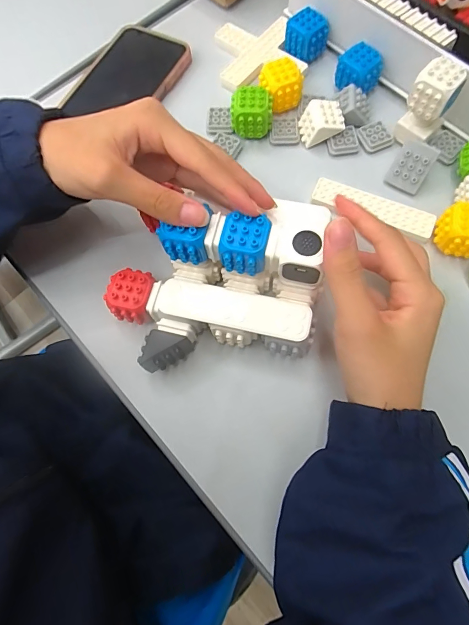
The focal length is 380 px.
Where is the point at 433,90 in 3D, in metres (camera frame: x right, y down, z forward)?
(0.152, -0.170, 0.286)

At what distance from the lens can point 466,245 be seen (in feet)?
0.934

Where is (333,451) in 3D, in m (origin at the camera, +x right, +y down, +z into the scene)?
(0.057, 0.080, 0.213)

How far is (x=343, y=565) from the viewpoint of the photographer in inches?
7.67

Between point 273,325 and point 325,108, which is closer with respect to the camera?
point 273,325

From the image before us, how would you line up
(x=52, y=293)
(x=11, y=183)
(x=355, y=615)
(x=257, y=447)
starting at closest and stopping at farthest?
(x=355, y=615) < (x=11, y=183) < (x=257, y=447) < (x=52, y=293)

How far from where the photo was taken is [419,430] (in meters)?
0.199

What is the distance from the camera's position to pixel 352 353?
206 mm

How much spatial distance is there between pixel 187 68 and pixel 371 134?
0.663ft

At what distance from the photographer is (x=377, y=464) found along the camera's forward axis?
0.198m

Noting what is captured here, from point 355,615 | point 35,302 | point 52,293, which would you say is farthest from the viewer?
point 35,302

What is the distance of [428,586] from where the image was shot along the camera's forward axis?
17.9cm

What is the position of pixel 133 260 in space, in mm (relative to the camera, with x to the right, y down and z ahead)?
(-85, -44, 322)

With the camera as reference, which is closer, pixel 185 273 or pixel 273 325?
pixel 273 325

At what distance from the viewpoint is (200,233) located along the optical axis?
9.57 inches

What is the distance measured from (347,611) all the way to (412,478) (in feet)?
0.243

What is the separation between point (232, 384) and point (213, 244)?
10.9 centimetres

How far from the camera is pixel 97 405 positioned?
0.380 meters

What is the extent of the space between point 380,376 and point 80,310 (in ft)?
0.795

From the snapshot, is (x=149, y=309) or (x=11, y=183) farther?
(x=149, y=309)

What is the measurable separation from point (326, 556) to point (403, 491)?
56mm

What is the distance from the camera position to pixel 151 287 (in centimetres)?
28.3

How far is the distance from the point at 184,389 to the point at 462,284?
23.7 cm
